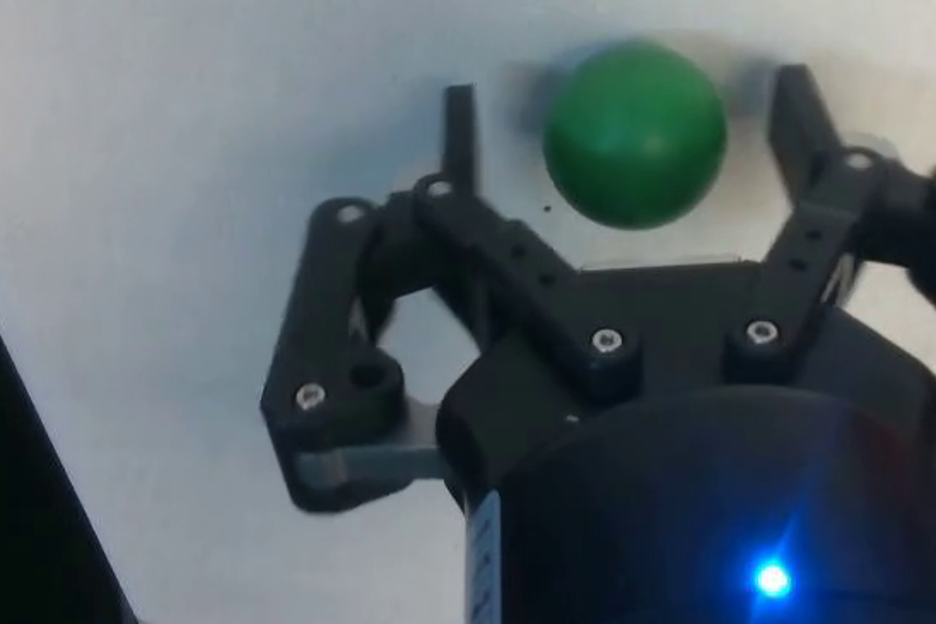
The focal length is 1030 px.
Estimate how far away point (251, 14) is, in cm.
26.2
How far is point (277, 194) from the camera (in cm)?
30.3
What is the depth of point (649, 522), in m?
0.107
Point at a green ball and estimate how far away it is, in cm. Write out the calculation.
Pixel: (634, 134)
Endpoints: (583, 215), (686, 60)
Apparent size = sqrt((686 - 583)^2 + (215 - 60)^2) = 186 px
True size: about 4.3 cm
Distance = focal length * true size / apparent size = 1030 * 4.3 / 186 = 23.8 cm
